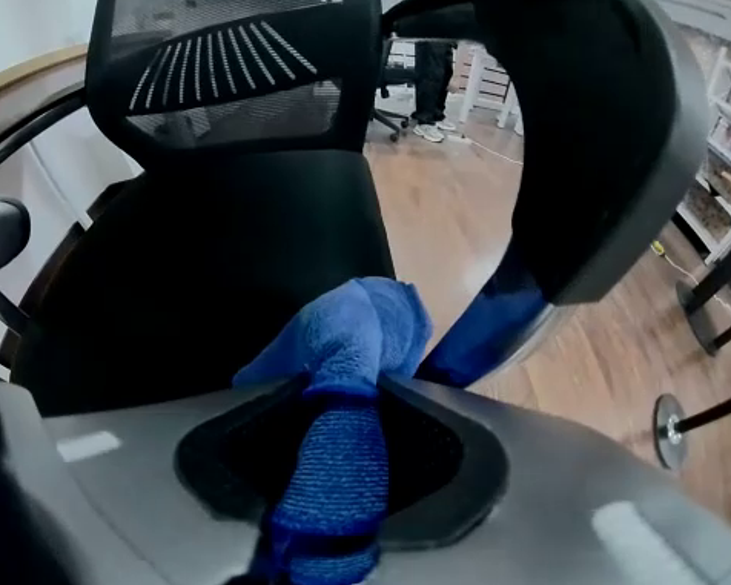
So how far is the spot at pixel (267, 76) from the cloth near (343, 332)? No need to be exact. 0.35 m.
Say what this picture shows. A gripper holds a blue cloth in front of a black office chair in a room with a wood-look floor.
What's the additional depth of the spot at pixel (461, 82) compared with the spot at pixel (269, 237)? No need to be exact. 1.81 m.
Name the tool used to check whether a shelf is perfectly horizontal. A spirit level
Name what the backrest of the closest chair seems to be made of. Mesh and black plastic
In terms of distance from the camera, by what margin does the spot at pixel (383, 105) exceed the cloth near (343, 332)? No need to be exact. 1.78 m.
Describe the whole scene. A wide-angle view looks past a grey and black gripper with a blue cloth at a black office chair. The floor has a wood look, and white racks stand towards the right. In the background, someone in dark trousers and light shoes is standing near another chair.
